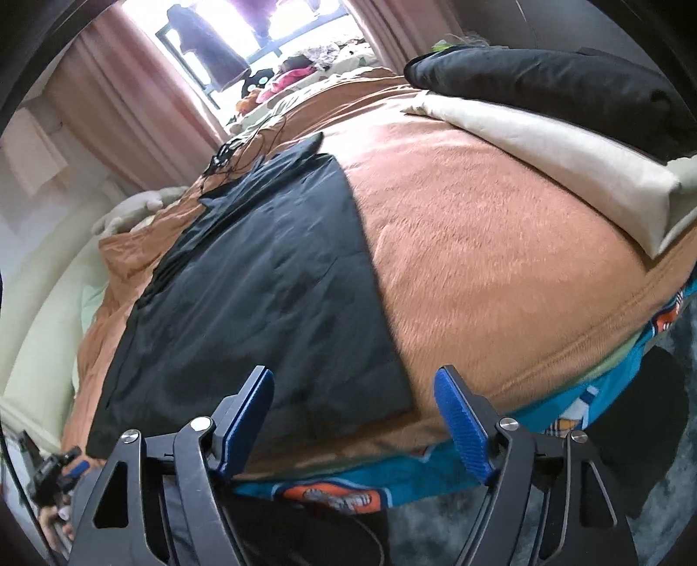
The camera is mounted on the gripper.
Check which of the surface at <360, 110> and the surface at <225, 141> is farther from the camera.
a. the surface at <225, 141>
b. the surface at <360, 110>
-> a
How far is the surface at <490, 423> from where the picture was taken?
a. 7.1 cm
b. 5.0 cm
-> a
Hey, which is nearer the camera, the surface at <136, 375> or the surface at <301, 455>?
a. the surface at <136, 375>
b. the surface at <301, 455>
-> b
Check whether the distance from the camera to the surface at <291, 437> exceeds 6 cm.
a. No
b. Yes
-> b
